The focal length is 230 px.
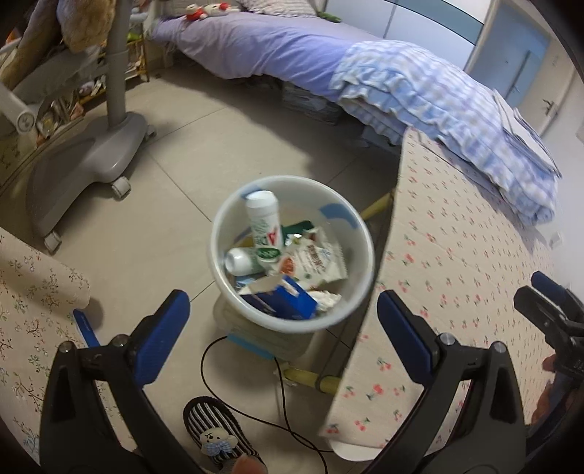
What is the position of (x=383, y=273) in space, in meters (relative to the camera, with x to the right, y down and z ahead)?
(0.110, 0.048, 0.228)

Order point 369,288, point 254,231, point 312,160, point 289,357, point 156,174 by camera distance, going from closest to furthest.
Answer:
point 369,288 → point 254,231 → point 289,357 → point 156,174 → point 312,160

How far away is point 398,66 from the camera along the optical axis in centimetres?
36.7

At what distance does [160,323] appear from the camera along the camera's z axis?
0.07 meters

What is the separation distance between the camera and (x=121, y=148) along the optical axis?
54.8 cm

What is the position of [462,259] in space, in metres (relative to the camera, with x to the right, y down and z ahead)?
(0.271, 0.046, 0.257)

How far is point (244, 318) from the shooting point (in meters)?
0.35

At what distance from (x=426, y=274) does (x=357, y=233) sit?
106 millimetres

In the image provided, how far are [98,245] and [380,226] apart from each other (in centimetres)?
85.2

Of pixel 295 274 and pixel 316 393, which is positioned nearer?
pixel 295 274

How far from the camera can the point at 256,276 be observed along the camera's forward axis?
31.1cm

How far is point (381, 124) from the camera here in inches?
21.19

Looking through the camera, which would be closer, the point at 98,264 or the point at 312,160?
the point at 98,264

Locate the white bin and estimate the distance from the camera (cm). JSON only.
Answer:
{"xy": [360, 236], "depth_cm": 26.2}

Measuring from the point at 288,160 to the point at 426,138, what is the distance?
0.46 m

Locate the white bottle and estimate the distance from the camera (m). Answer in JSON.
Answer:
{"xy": [263, 226], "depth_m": 0.261}

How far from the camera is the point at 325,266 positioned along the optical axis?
0.28 metres

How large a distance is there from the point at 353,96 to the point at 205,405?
2.488 feet

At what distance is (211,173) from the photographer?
2.177ft
